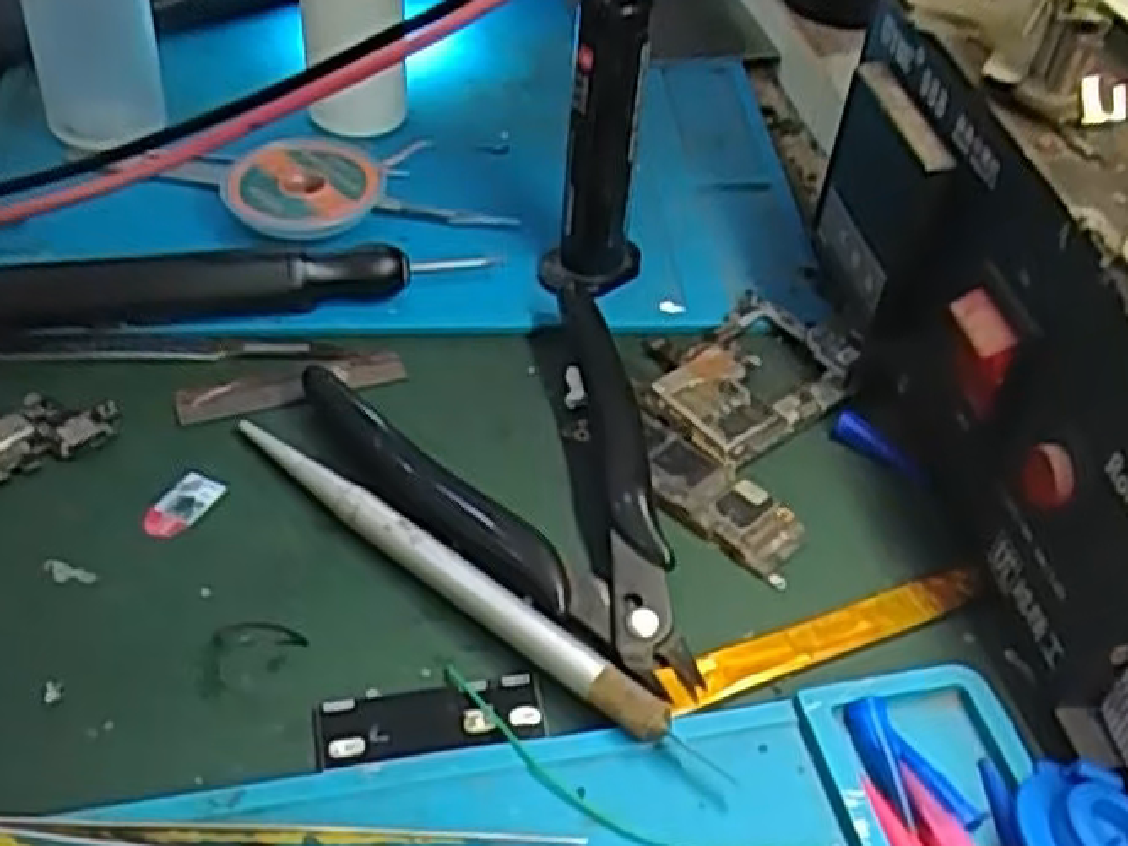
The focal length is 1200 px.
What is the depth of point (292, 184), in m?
0.330
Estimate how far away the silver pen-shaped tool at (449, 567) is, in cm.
25.7
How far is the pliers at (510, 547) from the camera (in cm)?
27.6
